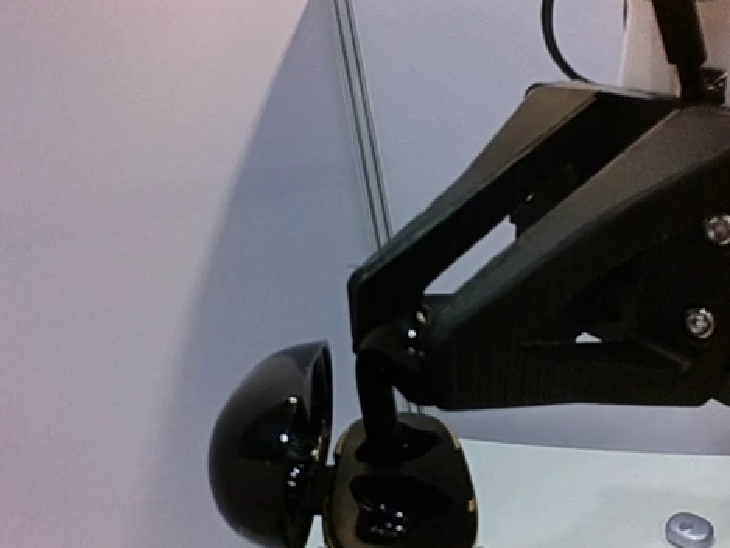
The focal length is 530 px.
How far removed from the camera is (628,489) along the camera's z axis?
2.104 feet

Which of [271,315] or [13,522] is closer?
[13,522]

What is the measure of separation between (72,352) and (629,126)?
1.795ft

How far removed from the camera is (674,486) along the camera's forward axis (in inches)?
24.20

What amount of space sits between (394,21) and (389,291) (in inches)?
35.18

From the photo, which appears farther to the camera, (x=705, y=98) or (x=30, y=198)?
(x=30, y=198)

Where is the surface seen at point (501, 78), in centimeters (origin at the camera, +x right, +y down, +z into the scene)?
(21.4, -31.3, 78.6)

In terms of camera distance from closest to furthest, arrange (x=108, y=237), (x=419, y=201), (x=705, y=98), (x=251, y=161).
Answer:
(x=705, y=98)
(x=108, y=237)
(x=251, y=161)
(x=419, y=201)

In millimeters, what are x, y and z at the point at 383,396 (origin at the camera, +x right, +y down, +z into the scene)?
(3, 21, 91)

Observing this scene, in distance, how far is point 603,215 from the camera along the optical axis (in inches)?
3.18

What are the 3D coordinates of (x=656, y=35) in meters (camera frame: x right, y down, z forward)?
(0.074, -0.063, 0.113)

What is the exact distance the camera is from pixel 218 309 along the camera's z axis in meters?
0.667

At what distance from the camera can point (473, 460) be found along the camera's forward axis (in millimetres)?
833

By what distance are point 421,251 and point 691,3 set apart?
8.8cm

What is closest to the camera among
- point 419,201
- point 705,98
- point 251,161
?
point 705,98

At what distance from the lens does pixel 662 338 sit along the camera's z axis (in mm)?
103

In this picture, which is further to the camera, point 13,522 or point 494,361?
point 13,522

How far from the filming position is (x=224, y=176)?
688 mm

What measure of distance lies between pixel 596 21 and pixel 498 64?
6.83 inches

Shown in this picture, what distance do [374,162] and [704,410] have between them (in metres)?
0.711

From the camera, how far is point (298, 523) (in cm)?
7.1

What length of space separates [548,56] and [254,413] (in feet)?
2.638

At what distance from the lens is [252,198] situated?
0.728 metres
